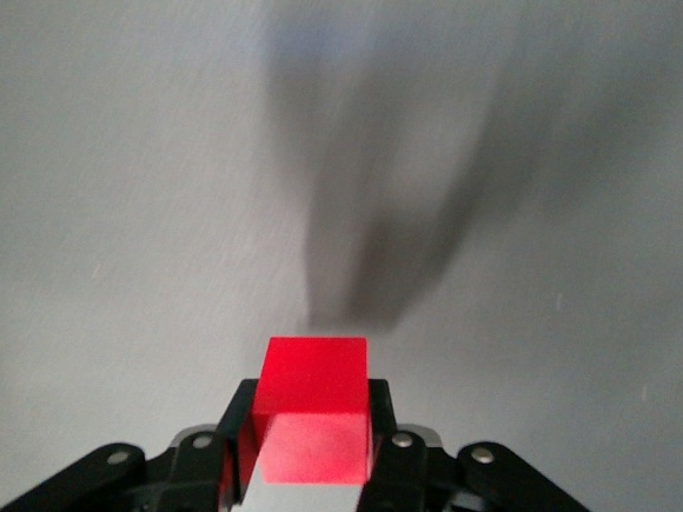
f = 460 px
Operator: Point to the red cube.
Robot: (313, 406)
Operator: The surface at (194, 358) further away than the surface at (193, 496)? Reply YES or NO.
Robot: YES
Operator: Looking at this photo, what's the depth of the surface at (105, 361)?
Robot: Measured from the camera, the surface at (105, 361) is 21 cm away.
